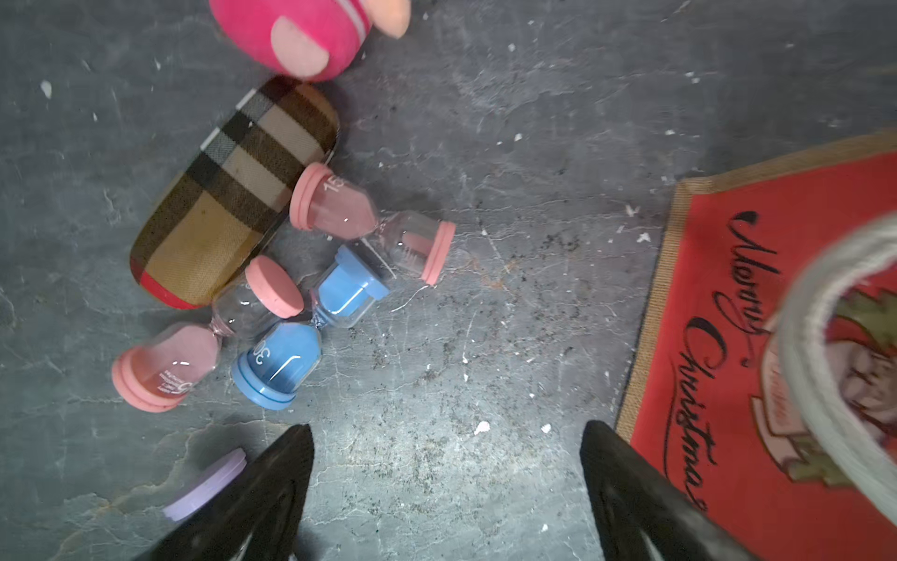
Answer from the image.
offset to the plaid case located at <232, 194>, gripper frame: 133 millimeters to the left, 39 millimeters up and 131 millimeters forward
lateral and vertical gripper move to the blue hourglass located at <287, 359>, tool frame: 103 millimeters to the left and 51 millimeters down
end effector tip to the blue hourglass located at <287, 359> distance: 148 millimeters
